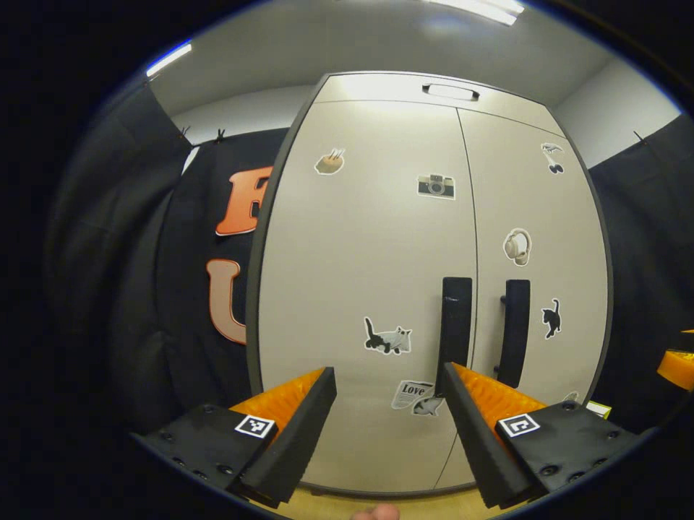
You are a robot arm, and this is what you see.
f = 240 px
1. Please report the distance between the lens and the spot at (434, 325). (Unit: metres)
0.231 m
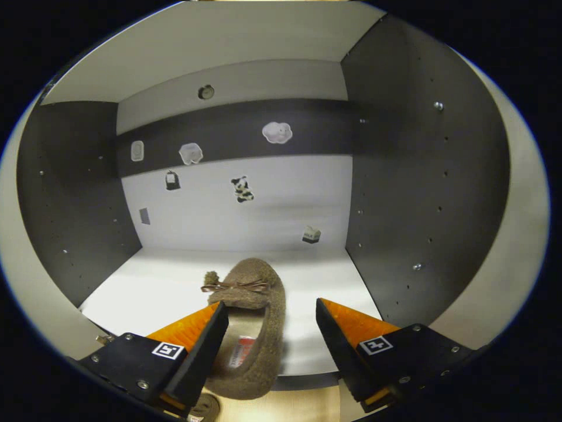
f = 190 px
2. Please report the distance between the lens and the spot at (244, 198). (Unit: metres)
0.332 m
